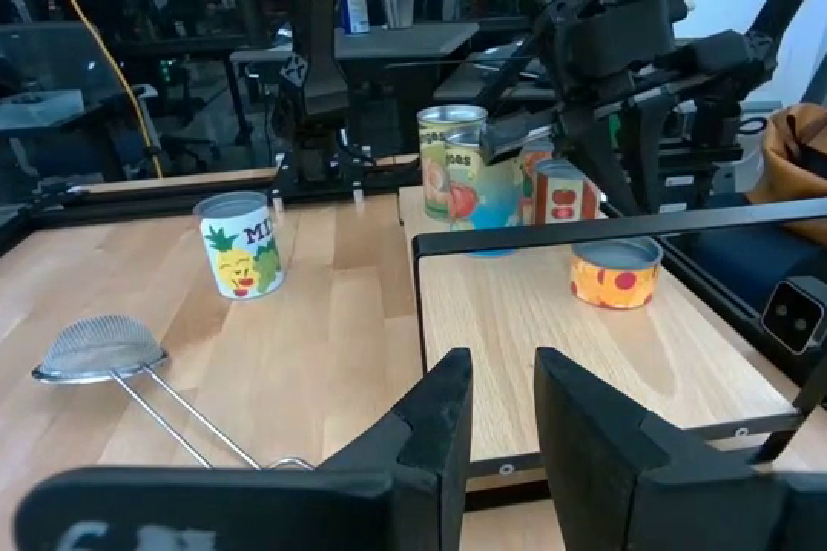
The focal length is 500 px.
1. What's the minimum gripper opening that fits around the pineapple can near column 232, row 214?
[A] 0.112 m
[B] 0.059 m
B
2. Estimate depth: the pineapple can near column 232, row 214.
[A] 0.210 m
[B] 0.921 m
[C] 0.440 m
C
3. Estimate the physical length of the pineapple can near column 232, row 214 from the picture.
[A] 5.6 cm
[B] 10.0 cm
B
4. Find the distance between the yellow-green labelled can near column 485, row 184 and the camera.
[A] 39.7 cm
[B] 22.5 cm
A
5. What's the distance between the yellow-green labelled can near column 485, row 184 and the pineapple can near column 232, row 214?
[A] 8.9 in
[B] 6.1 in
A
